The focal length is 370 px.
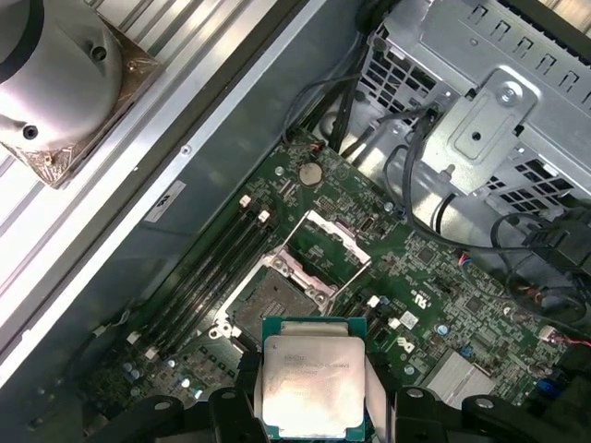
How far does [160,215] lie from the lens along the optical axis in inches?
8.68

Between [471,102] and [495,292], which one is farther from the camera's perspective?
[495,292]

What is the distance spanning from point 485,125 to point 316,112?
152mm

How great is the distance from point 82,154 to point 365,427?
0.34 metres

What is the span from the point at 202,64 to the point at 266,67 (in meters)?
0.21

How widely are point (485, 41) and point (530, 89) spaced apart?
0.146 feet

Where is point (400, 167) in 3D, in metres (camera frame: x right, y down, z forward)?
(0.098, -0.053, 0.336)

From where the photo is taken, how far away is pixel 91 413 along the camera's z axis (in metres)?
0.29

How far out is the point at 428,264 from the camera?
1.039 ft

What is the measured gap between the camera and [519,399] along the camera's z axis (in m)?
0.31

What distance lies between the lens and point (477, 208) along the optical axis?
33.3 cm

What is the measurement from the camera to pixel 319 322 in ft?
0.54

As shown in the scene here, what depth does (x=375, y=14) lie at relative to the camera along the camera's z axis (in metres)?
0.26

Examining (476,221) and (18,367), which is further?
(476,221)

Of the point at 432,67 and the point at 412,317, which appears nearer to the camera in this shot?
the point at 432,67

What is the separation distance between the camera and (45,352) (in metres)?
0.22

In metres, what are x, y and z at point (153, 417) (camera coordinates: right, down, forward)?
(-0.038, 0.052, 0.099)

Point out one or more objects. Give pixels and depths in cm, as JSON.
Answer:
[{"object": "cpu cover", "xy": [344, 237], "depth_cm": 27.1}]
